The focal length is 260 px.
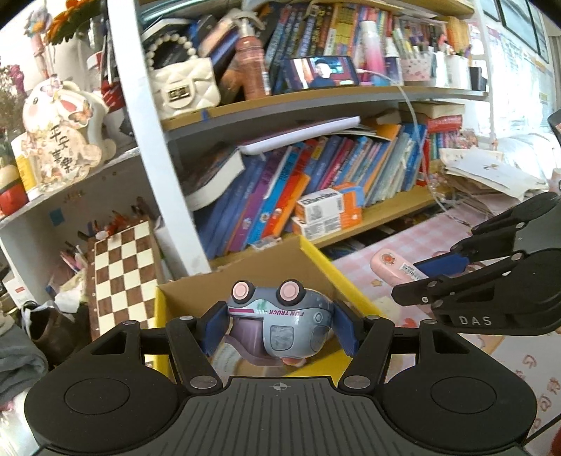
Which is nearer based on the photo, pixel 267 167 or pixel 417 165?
pixel 267 167

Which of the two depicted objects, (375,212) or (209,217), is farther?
(375,212)

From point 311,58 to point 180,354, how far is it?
20.42 inches

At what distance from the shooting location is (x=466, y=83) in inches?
18.73

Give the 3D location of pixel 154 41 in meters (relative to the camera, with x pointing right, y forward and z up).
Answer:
(-0.193, 0.273, 0.305)

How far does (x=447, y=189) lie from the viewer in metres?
0.614

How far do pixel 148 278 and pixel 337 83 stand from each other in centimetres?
48.3

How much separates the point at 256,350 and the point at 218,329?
0.023 m

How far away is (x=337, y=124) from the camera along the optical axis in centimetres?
39.7

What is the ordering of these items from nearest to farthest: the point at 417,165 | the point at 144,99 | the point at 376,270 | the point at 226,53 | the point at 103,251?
the point at 376,270 → the point at 144,99 → the point at 226,53 → the point at 103,251 → the point at 417,165

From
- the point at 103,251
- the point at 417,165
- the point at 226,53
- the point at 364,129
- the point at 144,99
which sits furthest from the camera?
the point at 417,165

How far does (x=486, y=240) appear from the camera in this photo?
0.477 ft

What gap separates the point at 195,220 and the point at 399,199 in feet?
1.620

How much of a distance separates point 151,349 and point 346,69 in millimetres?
541

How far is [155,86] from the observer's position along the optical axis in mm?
299

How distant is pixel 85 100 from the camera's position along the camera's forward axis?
9.52 inches

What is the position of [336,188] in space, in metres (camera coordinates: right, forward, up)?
(0.114, 0.534, 0.113)

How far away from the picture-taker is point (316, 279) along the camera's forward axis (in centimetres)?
39.0

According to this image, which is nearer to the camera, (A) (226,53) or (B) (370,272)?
(A) (226,53)

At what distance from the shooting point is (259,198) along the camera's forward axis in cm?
50.8

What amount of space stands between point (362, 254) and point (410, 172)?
30.1 centimetres

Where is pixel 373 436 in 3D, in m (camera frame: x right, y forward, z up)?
(0.019, 0.040, -0.039)

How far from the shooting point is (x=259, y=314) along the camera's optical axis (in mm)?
127
